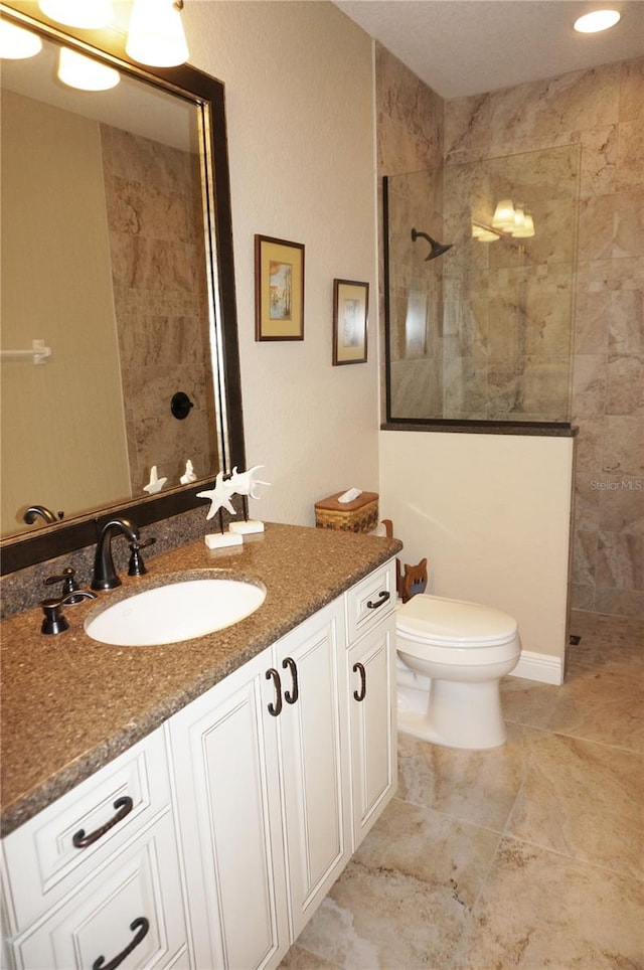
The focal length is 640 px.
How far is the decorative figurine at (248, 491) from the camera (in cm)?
184.9
